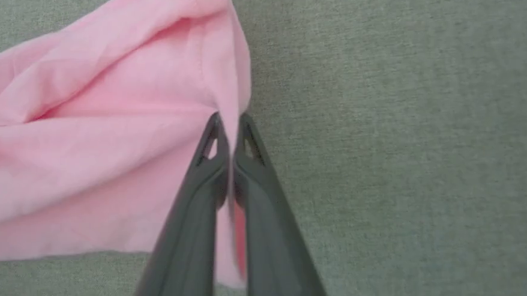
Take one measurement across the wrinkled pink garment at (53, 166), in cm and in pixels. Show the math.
Actual size ≈ 12.4 cm
Edge pixels: (14, 46), (81, 252)
Size in pixels = √((81 − 14)² + (252 − 46)²) = 217 px
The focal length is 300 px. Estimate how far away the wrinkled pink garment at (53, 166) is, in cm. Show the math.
Depth = focal length × actual size ÷ size in pixels = 300 × 12.4 ÷ 217 = 17.1 cm
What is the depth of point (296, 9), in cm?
15.9
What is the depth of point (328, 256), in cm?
13.4
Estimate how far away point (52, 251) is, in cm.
16.2
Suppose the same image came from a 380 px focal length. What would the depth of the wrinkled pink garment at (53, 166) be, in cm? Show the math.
Depth = focal length × actual size ÷ size in pixels = 380 × 12.4 ÷ 217 = 21.7 cm
